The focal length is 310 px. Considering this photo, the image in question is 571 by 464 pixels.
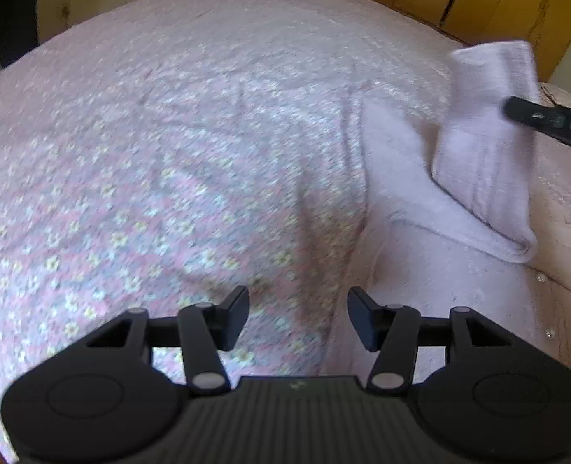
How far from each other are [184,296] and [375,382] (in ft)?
0.468

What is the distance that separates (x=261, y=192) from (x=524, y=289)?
28.4 cm

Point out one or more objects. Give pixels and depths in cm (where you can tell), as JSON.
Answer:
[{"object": "pale garment", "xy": [401, 171], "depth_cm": 29.6}, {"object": "pink flowered bedspread", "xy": [150, 150], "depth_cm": 23.7}, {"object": "pale knitted sock", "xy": [488, 146]}]

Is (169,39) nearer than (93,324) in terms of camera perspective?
No

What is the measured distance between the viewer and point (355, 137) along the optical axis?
1.015ft

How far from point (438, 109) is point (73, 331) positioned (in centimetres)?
55.0

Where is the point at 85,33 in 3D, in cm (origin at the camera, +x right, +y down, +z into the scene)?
(-35.0, -33.5, 35.8)

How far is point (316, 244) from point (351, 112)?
200 mm

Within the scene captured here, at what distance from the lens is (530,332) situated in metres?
0.215

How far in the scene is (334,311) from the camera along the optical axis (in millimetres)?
192

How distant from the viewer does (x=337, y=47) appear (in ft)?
1.590

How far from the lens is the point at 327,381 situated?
0.202 feet

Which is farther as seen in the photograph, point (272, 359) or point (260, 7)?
point (260, 7)

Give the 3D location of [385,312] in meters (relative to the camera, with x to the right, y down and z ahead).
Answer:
(0.036, 0.030, 0.106)

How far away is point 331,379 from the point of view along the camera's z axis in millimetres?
62

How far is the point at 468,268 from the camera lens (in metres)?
0.242

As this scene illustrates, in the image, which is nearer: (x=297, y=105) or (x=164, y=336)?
(x=164, y=336)

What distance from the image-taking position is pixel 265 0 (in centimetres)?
61.4
